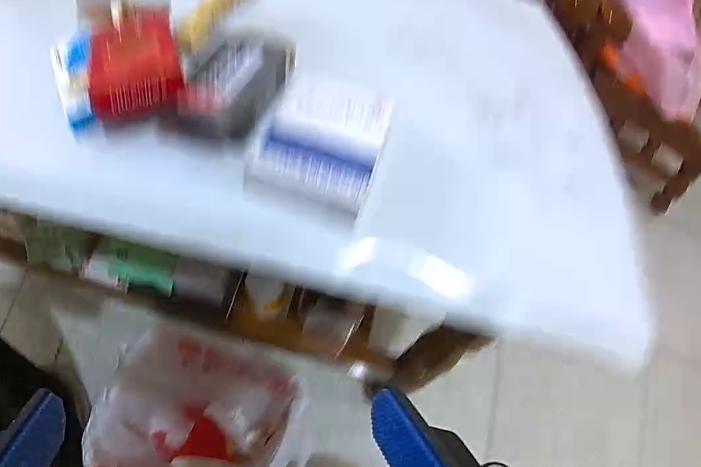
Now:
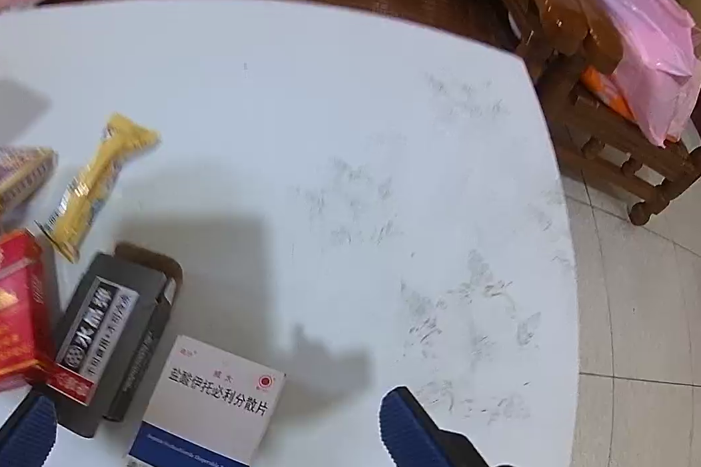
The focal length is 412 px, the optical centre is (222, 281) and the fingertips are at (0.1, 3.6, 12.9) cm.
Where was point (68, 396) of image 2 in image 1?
[203, 113]
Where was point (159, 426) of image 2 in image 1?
[286, 133]
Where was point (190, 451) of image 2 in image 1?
[320, 149]
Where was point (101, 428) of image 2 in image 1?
[227, 140]
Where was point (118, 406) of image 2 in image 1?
[244, 124]
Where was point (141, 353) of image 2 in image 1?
[265, 90]
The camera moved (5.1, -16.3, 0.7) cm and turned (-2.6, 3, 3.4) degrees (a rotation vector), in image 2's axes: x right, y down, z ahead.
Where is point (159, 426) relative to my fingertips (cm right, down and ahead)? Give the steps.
Same point in image 1: (286, 133)
Lens distortion: small
With the camera's turn undone = (286, 133) rotated by (2.6, -3, -3.4) degrees = (255, 110)
Disparity in y = 110 − 426 = -316 px
Pixels from centre = 110 − 281 = -171 px
Depth = (focal length × move down − pixels from centre × move ahead) / disparity = (412 × (-16.3) − (-171) × 0.7) / (-316) = (-6715.6 − (-119.7)) / (-316) = -6595.9 / (-316) = 20.9 cm
Right of the camera ≈ -3.4 cm
Down from the camera ≈ 7.7 cm
Offset = (right, down, depth) − fingertips = (-3.4, 7.7, 20.9) − (0.1, 3.6, 12.9) = (-3.5, 4.1, 8.0) cm
Would the fingertips close on that exact spot? no
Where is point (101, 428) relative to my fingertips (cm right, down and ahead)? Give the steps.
Same point in image 1: (227, 140)
Lens distortion: noticeable, but triangulation still works here
With the camera's turn undone = (227, 140) rotated by (2.6, -3, -3.4) degrees = (196, 119)
Disparity in y = 119 − 428 = -309 px
Pixels from centre = 119 − 281 = -162 px
Depth = (focal length × move down − pixels from centre × move ahead) / disparity = (412 × (-16.3) − (-162) × 0.7) / (-309) = (-6715.6 − (-113.4)) / (-309) = -6602.2 / (-309) = 21.4 cm
Right of the camera ≈ -6.8 cm
Down from the camera ≈ 8.2 cm
Offset = (right, down, depth) − fingertips = (-6.8, 8.2, 21.4) − (0.1, 3.6, 12.9) = (-6.9, 4.6, 8.5) cm
Would the fingertips close on that exact spot? no
